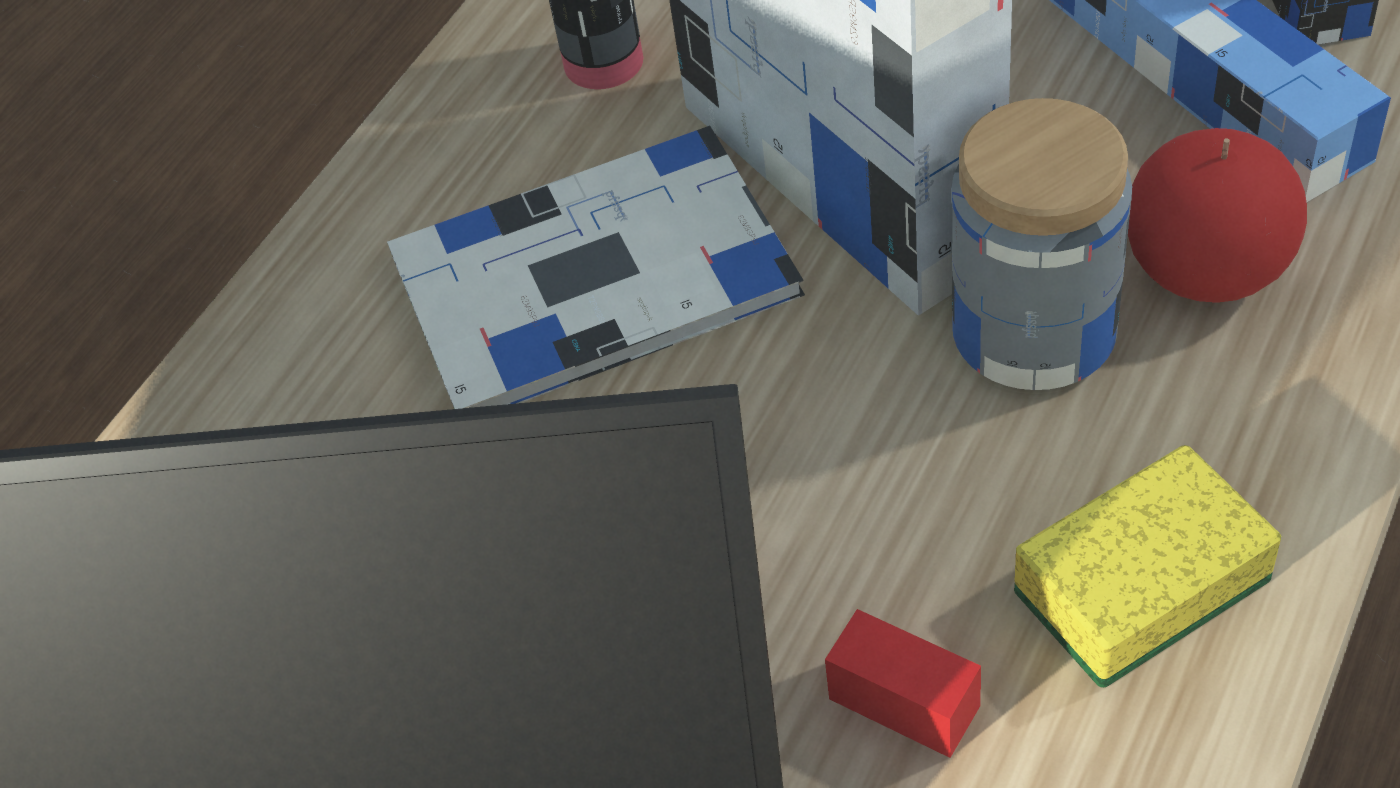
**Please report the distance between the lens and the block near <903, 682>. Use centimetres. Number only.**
70.8

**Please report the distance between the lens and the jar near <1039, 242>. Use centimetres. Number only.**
74.9

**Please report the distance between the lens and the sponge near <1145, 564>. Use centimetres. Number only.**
72.7

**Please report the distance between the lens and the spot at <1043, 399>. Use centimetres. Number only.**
82.3

